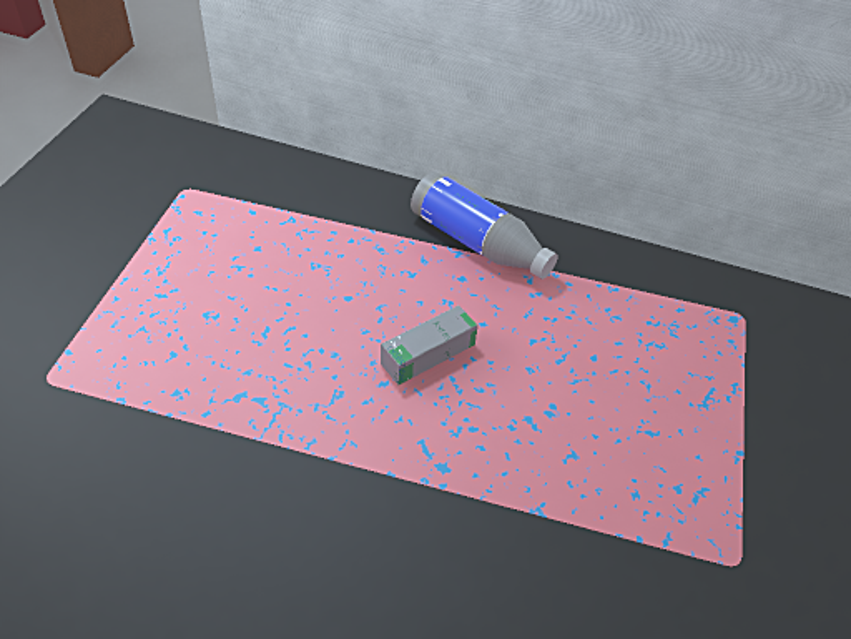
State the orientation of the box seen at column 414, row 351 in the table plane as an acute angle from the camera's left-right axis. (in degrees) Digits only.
35
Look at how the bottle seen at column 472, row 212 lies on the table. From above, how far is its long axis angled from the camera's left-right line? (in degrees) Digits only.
41
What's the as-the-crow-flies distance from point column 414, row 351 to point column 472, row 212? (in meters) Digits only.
0.187
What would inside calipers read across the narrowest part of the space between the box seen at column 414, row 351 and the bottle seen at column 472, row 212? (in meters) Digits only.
0.085
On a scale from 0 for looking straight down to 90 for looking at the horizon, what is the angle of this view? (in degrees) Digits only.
41
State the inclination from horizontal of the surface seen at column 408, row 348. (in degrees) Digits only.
1
